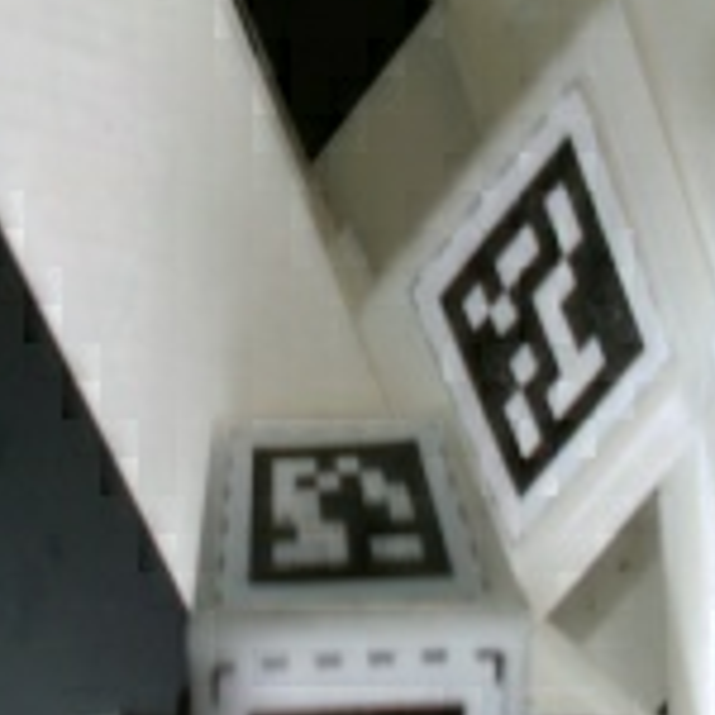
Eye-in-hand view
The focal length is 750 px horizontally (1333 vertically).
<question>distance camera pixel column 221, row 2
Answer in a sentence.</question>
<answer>Relative to the camera, pixel column 221, row 2 sits at a depth of 3.9 inches.</answer>
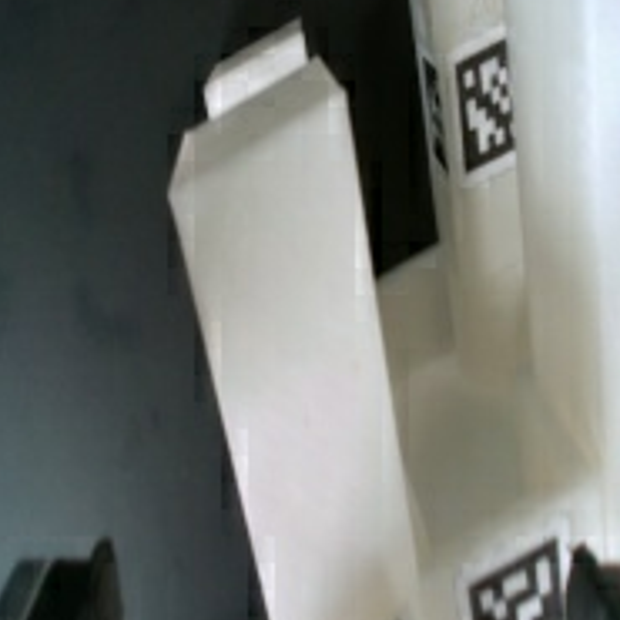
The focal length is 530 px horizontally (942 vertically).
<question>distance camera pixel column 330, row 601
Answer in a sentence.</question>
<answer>Relative to the camera, pixel column 330, row 601 sits at a depth of 4.4 inches.</answer>
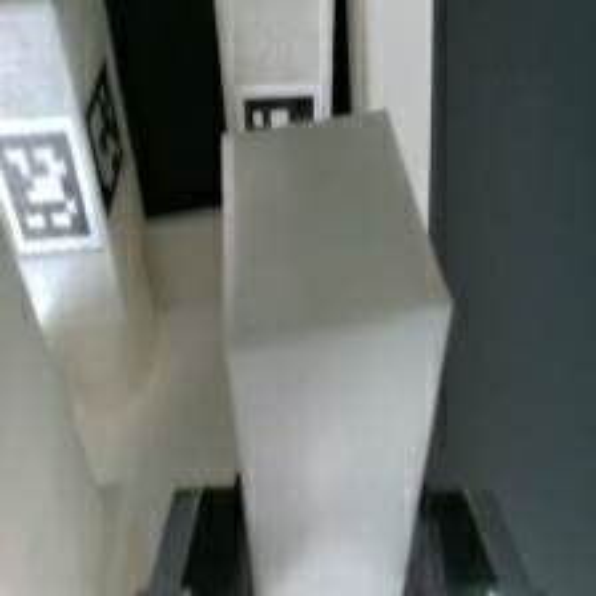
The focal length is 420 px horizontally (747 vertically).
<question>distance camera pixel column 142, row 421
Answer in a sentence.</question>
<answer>Relative to the camera, pixel column 142, row 421 sits at a depth of 6.8 inches.</answer>
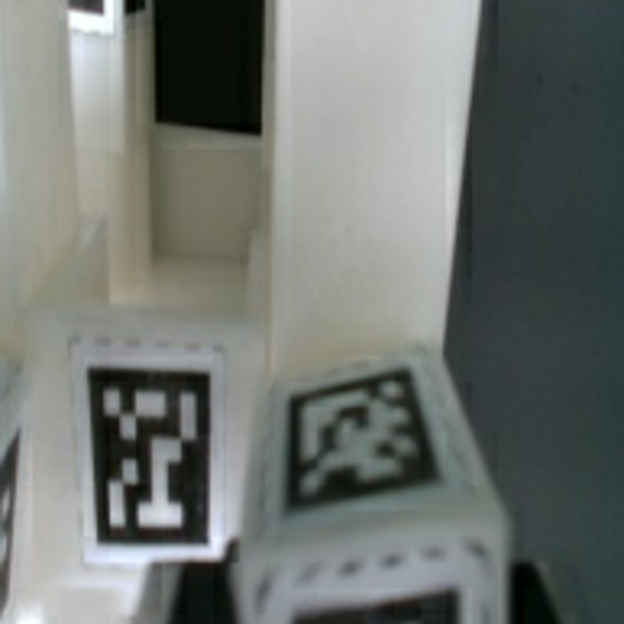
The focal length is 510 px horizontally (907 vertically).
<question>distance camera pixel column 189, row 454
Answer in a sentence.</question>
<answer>Relative to the camera, pixel column 189, row 454 sits at a depth of 3.9 inches.</answer>
